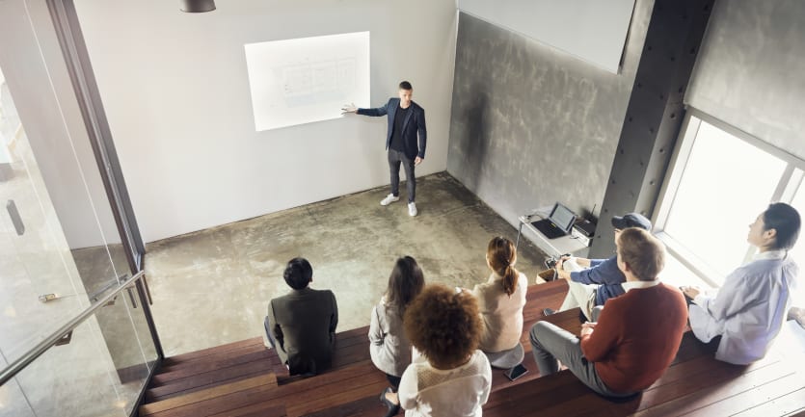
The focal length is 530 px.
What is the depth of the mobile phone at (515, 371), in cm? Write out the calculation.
Edges: (507, 377), (525, 366)
Real span across the view ≈ 13.5 cm
Span in the image = √((525 − 507)² + (377 − 366)²) = 21 px
Depth = focal length × real span / span in the image = 530 × 13.5 / 21 = 340.7 cm
